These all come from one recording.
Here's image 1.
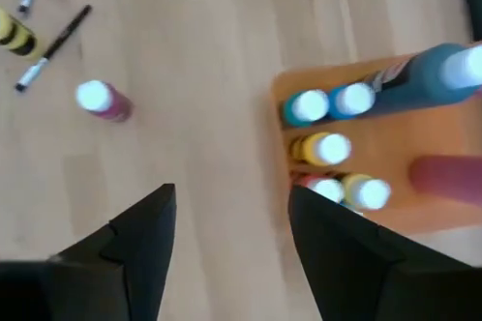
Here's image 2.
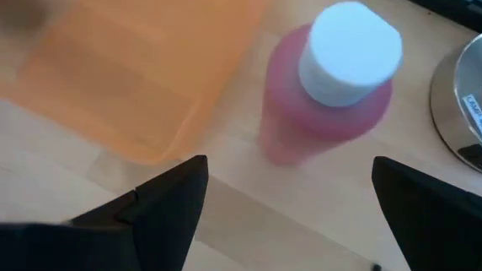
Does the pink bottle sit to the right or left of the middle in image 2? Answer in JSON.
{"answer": "right"}
